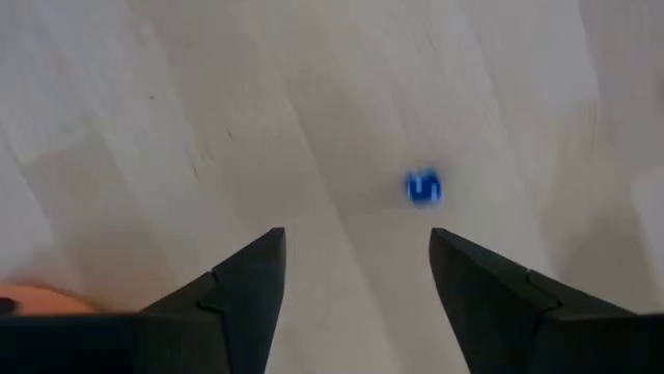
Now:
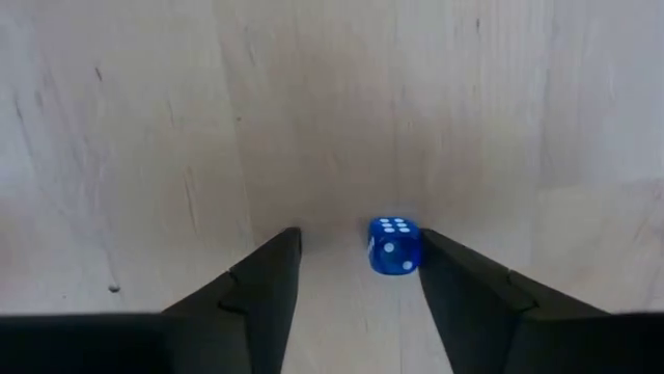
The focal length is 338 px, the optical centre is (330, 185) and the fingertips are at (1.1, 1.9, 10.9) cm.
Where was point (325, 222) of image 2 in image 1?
[377, 182]
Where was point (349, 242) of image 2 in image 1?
[395, 193]
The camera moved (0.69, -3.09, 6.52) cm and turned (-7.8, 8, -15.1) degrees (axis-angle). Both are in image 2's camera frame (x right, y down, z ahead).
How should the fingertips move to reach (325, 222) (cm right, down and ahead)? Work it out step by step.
Match in image 1: (377, 182)
Lens distortion: small
Corrected for the turn = (377, 182) rotated by (7.8, -8, 15.1) degrees = (335, 143)
Disparity in y = 143 - 222 = -79 px
Pixels from centre = 143 - 185 = -42 px
Depth = (focal length · move down - pixels from centre · move ahead) / disparity = (338 · (-3.09) - (-42) · 6.52) / (-79) = (-1044.42 - (-273.84)) / (-79) = -770.58 / (-79) = 9.8 cm
Right of the camera = (x - centre x) · depth / focal length = (325 - 330) · 9.8 / 338 = -0.1 cm
Down from the camera = (y - centre y) · depth / focal length = (222 - 185) · 9.8 / 338 = 1.1 cm
From the fingertips = (right, down, depth) - fingertips = (-0.1, 1.1, 9.8) - (1.1, 1.9, 10.9) = (-1.2, -0.8, -1.1) cm
If I closed now, would that point be between the fingertips? maybe
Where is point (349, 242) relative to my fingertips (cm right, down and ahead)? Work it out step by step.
Match in image 1: (395, 193)
Lens distortion: small
Corrected for the turn = (395, 193) rotated by (7.8, -8, 15.1) degrees = (349, 158)
Disparity in y = 158 - 242 = -84 px
Pixels from centre = 158 - 185 = -27 px
Depth = (focal length · move down - pixels from centre · move ahead) / disparity = (338 · (-3.09) - (-27) · 6.52) / (-84) = (-1044.42 - (-176.04)) / (-84) = -868.38 / (-84) = 10.3 cm
Right of the camera = (x - centre x) · depth / focal length = (349 - 330) · 10.3 / 338 = 0.6 cm
Down from the camera = (y - centre y) · depth / focal length = (242 - 185) · 10.3 / 338 = 1.7 cm
From the fingertips = (right, down, depth) - fingertips = (0.6, 1.7, 10.3) - (1.1, 1.9, 10.9) = (-0.5, -0.2, -0.6) cm
If I closed now, would that point be between the fingertips? yes
